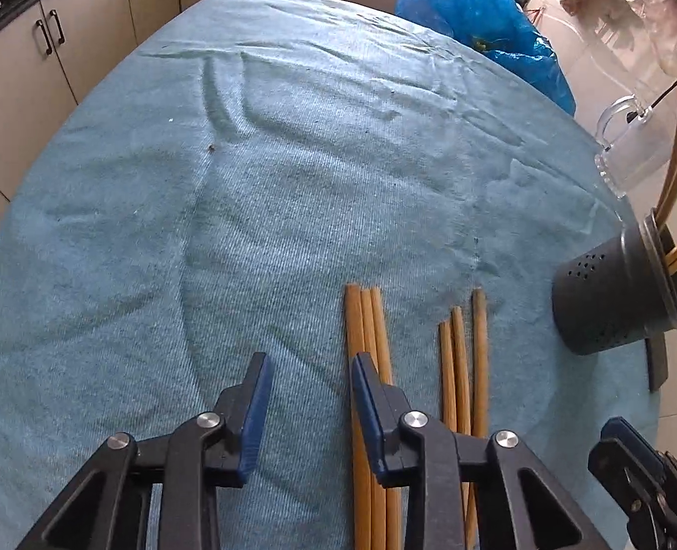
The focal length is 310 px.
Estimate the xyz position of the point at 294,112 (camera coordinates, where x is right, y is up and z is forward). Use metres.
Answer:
(-0.027, 0.108, 0.183)

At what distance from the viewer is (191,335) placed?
122 mm

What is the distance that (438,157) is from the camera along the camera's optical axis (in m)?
0.202

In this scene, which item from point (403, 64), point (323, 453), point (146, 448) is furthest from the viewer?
point (403, 64)

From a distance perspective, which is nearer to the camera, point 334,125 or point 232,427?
point 232,427

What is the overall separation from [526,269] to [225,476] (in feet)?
0.702

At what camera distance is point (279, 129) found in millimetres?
175

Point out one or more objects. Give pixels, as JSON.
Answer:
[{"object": "dark perforated holder", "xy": [613, 298]}, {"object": "blue plastic bag", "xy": [479, 29]}, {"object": "glass mug", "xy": [634, 148]}]

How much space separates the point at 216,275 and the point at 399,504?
141 mm

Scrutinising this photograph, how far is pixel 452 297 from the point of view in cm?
16.3

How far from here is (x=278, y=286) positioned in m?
0.140

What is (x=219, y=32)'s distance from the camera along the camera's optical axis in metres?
0.208

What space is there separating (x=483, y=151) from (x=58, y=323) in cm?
31.4

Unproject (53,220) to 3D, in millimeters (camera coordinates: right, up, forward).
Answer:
(-161, 33, 116)

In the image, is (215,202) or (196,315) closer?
(196,315)

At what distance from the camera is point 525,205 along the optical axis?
0.213 metres

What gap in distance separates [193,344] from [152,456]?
6.7 centimetres

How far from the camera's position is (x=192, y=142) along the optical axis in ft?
0.512
